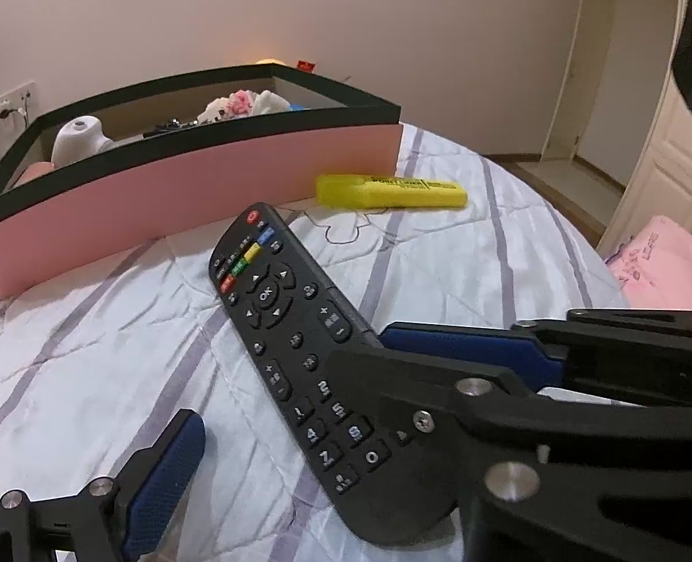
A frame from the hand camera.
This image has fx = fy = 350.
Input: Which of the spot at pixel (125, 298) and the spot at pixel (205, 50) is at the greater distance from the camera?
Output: the spot at pixel (205, 50)
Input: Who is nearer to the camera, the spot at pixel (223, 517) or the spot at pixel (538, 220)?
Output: the spot at pixel (223, 517)
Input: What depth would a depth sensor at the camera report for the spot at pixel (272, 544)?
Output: around 7.7 centimetres
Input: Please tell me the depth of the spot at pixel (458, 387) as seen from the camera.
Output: around 6.1 centimetres
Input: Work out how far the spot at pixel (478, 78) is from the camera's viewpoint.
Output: around 180.0 centimetres
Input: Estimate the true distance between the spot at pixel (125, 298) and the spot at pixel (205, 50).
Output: around 127.3 centimetres
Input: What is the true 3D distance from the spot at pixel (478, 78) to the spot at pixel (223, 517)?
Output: around 233.5 centimetres
